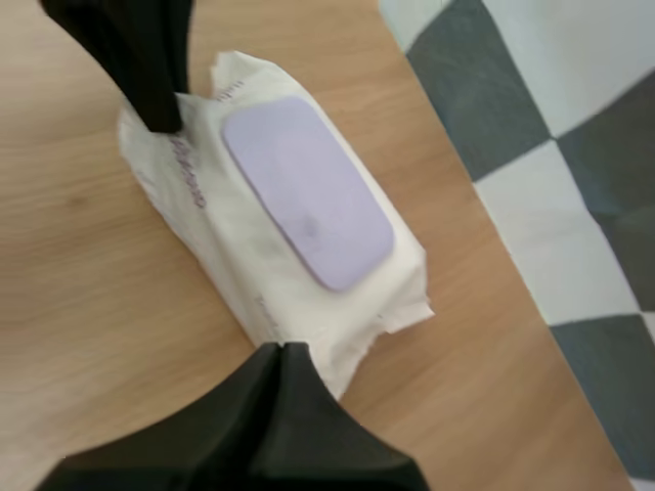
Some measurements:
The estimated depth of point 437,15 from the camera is 371mm.
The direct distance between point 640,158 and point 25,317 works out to 398mm.
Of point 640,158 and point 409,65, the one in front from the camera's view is point 640,158.
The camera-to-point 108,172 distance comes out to 258mm.
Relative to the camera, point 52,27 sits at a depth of 269mm.
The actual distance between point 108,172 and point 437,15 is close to 320mm.
